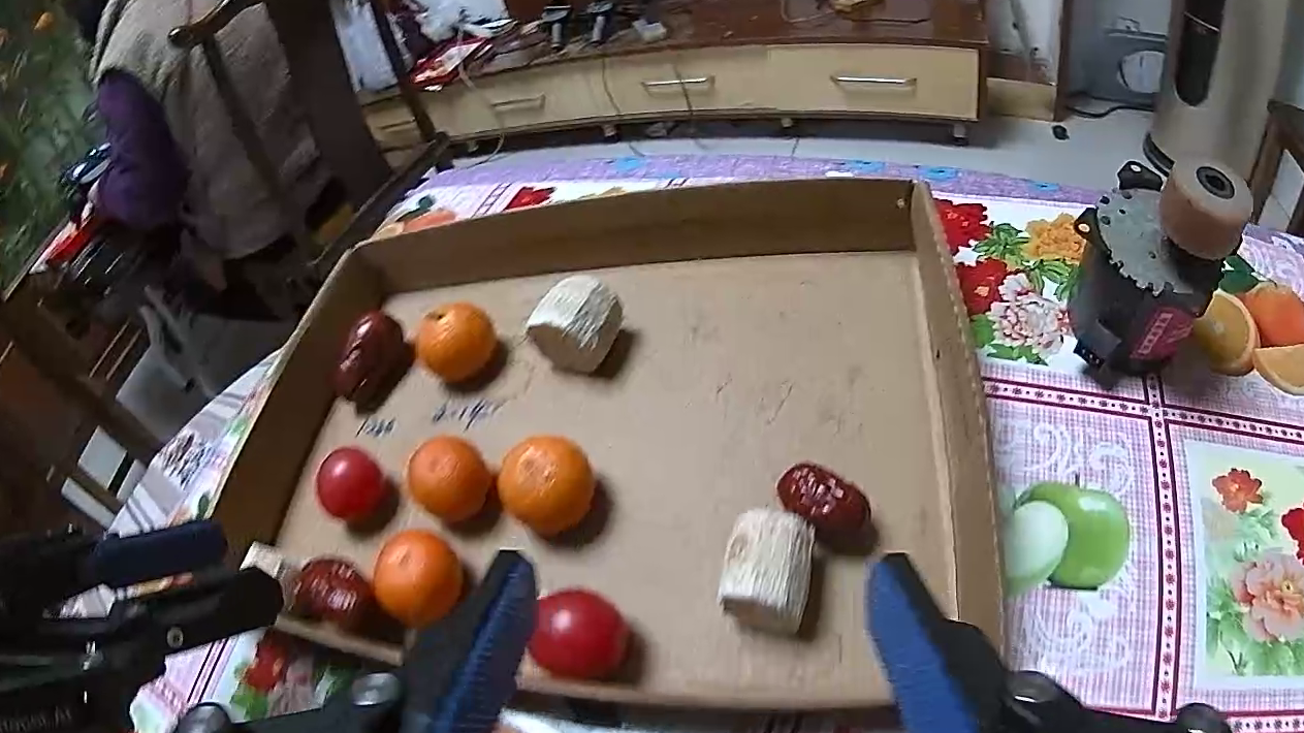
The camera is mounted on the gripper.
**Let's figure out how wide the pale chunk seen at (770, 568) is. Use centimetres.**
approximately 2.6cm

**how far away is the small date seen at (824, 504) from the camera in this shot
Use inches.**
approximately 7.5in

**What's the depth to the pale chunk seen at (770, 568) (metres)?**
approximately 0.173m

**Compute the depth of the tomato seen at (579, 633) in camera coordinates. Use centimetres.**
approximately 17.2cm

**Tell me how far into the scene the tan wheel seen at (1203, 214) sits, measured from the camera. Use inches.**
approximately 5.9in

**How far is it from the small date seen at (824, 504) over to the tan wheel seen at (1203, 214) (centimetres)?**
approximately 16.0cm

